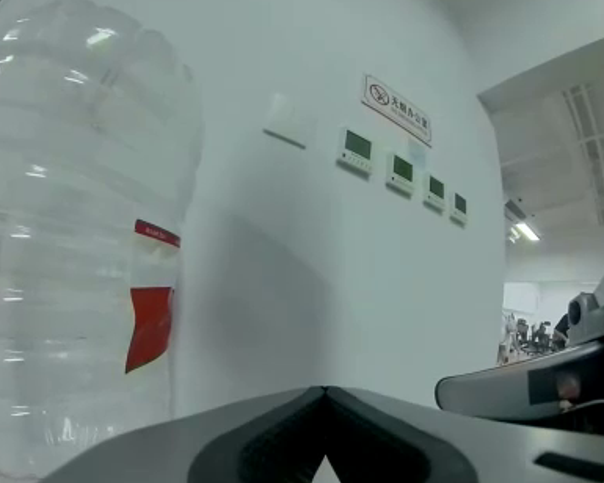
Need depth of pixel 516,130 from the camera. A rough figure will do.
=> 202 centimetres
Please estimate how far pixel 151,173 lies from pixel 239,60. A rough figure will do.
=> 42 centimetres
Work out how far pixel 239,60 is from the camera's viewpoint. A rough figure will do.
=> 42 centimetres
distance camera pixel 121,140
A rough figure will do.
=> 13 centimetres
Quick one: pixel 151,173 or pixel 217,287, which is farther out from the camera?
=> pixel 217,287
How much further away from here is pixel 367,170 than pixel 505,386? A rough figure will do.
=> 41 centimetres
